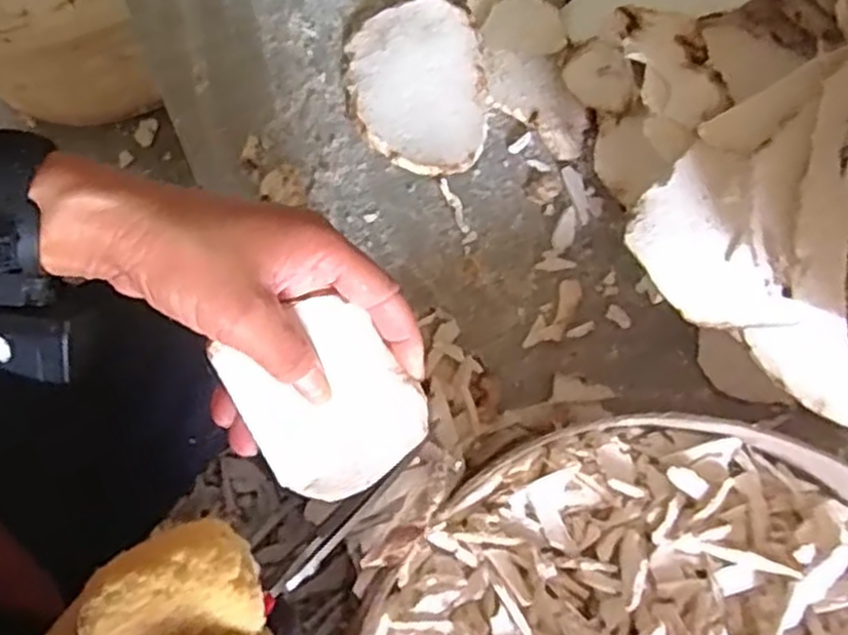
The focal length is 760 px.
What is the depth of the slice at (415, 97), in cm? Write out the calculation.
Opposite edges: (424, 0), (424, 176)
Actual size ~ 10.8 cm
Size in pixels = 176 - 0 = 176 px
Depth = focal length * actual size / size in pixels = 760 * 10.8 / 176 = 46.6 cm
